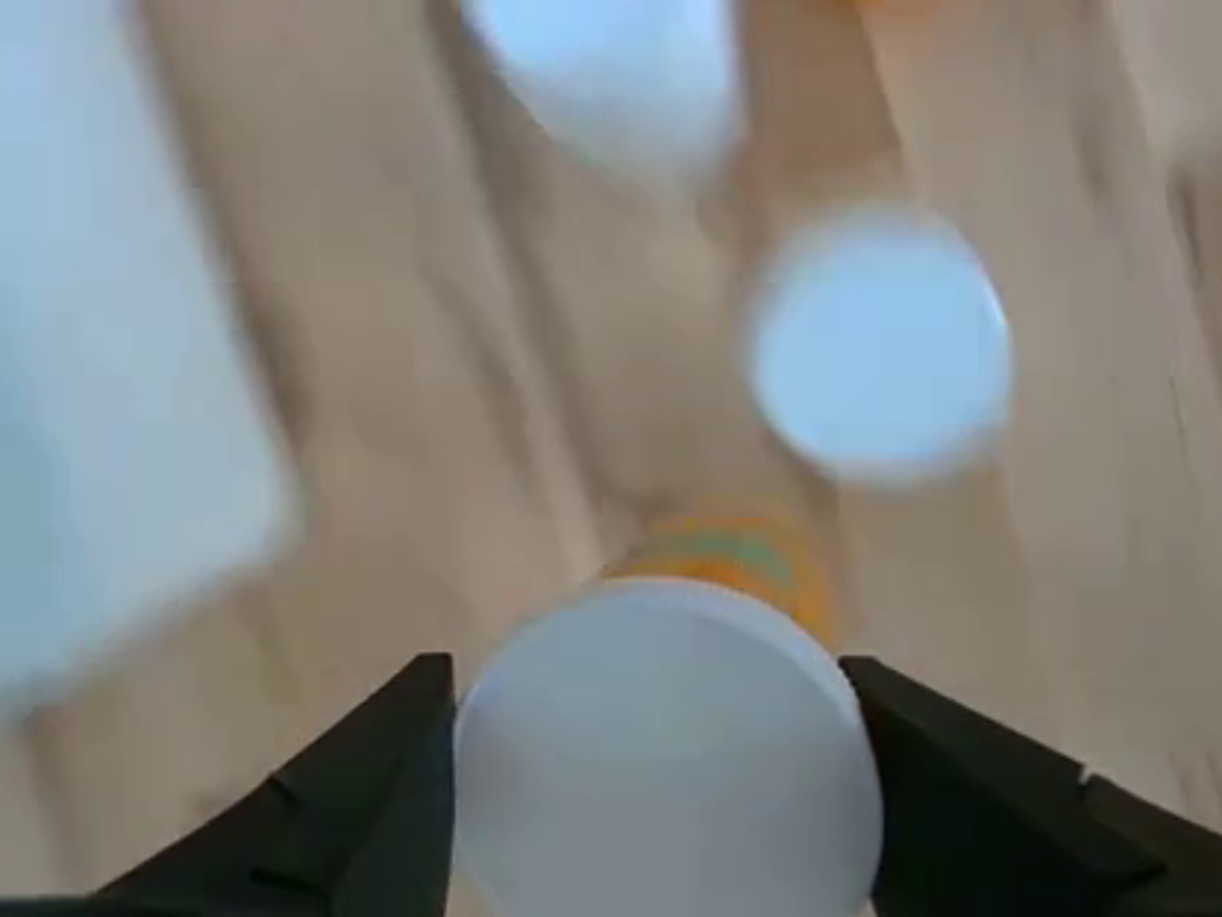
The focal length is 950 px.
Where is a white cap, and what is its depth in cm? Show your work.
Location: (879, 339)
Edge pixels: (753, 345), (1009, 345)
Apparent size = 1009 - 753 = 256 px
Actual size: about 3.8 cm
Distance = focal length * actual size / apparent size = 950 * 3.8 / 256 = 14.1 cm
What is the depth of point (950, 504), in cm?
21.4
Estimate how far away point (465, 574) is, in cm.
24.2
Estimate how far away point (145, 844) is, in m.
0.276
